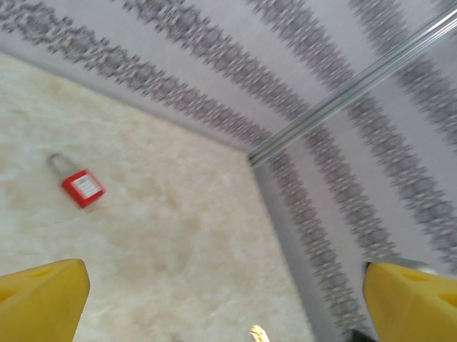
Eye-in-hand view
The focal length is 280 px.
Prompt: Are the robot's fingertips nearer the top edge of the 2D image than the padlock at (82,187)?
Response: no

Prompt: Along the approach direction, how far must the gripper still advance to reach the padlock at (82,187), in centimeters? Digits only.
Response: 27.1

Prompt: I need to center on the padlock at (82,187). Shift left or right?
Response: left

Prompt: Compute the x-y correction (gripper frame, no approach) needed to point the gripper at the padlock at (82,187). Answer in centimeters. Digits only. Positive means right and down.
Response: (-20.0, 11.6)

